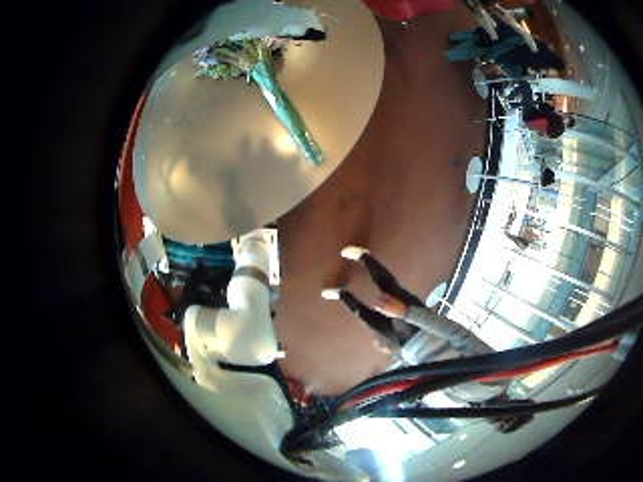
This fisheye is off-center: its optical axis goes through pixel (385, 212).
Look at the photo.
How much distance separates the camera from the spot at pixel (503, 173)? Answer: 2.17 m
How much distance separates the camera from the spot at pixel (511, 143)? Answer: 1.95 m
How much distance separates the camera from the spot at pixel (465, 113)? Answer: 1.76 m
How much distance separates the camera from the spot at pixel (298, 115)? Answer: 0.24 m
How much distance separates the camera from the spot at pixel (254, 151)? Answer: 0.24 m
